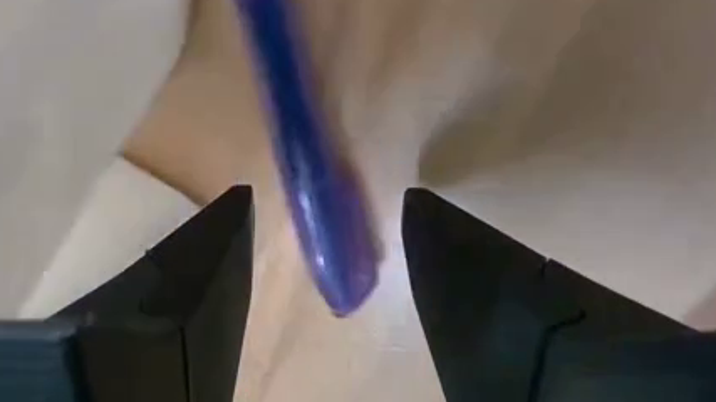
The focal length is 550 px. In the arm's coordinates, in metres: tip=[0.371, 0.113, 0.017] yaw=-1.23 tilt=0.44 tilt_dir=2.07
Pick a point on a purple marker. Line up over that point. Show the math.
Purple marker: at (294, 116)
Spot straight below the gripper: (357, 189)
Offset right in the picture ≈ -0.013 m
Offset up in the picture ≈ 0.017 m
Picture right, in the arm's axes = (cos(yaw), sin(yaw)) = (cos(-1.23), sin(-1.23)) = (0.334, -0.942)
Picture up, in the arm's axes = (-sin(yaw), cos(yaw)) = (0.942, 0.334)
Move = offset right × picture right + offset up × picture up = -0.013 × (0.334, -0.942) + 0.017 × (0.942, 0.334) = (0.012, 0.018) m
Target = tip + move = (0.371, 0.113) + (0.012, 0.018) = (0.383, 0.131) m
Length of the move = √(0.012² + 0.018²) = 0.022 m
Lined up before the move (within 0.02 m)? 0.022 ≥ 0.02, so no
